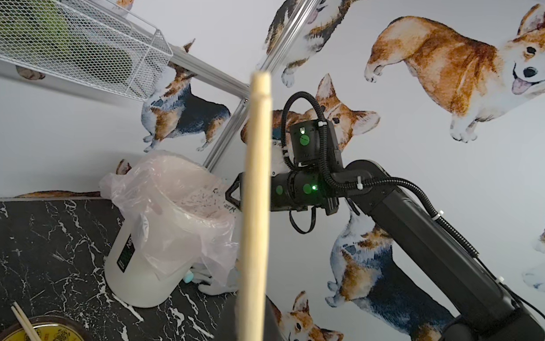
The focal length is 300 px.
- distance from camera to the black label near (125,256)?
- The z-distance from the camera to the black label near (125,256) is 54.8 cm.
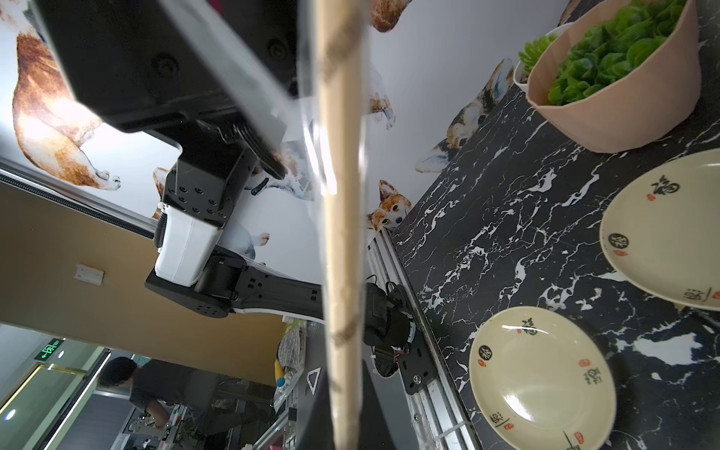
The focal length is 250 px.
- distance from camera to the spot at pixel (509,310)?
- The z-distance from the camera to the spot at pixel (509,310) is 34.2 cm.
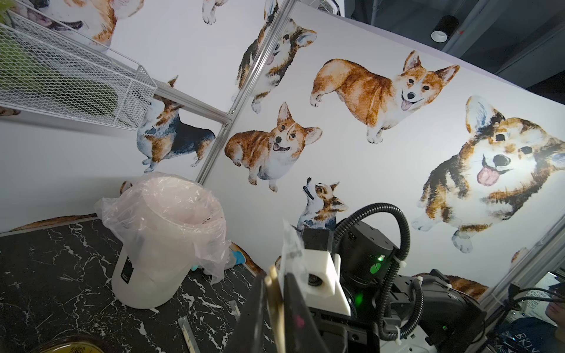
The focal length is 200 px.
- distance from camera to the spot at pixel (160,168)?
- The z-distance from the camera to the spot at pixel (160,168) is 73.4 cm.
